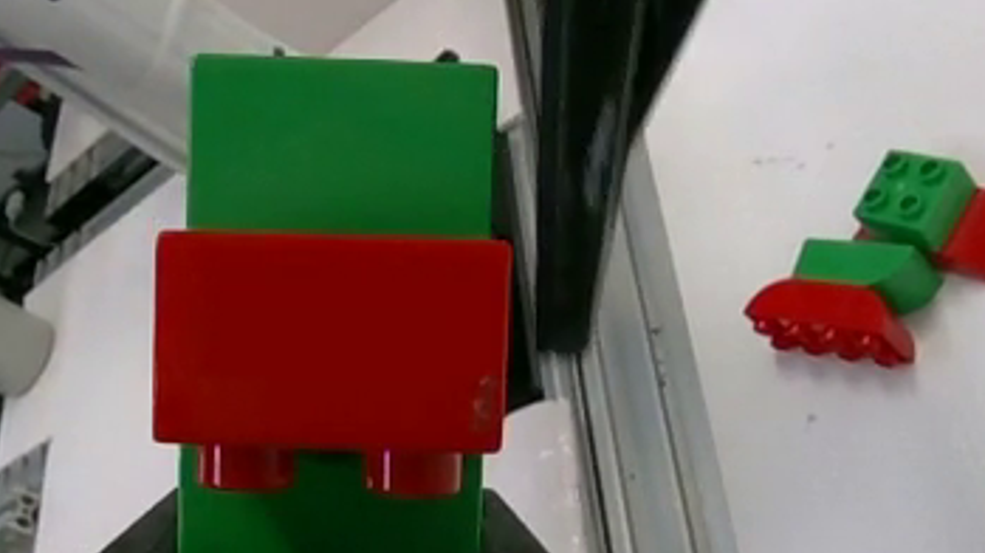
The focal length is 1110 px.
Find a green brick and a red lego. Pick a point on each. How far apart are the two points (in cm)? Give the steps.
Green brick: pixel (915, 198), depth ≈ 43.3 cm
Red lego: pixel (842, 320), depth ≈ 44.2 cm
Offset across the image ≈ 5.4 cm
Depth offset = 44.2 − 43.3 = 0.9 cm
Straight-line distance = √(offset across the image² + depth offset²) = √(5.4² + 0.9²) = 5.5 cm
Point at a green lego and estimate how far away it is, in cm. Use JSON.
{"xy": [320, 148], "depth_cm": 11.3}
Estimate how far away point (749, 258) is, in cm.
52.4
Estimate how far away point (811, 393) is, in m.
0.473
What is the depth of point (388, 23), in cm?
83.3
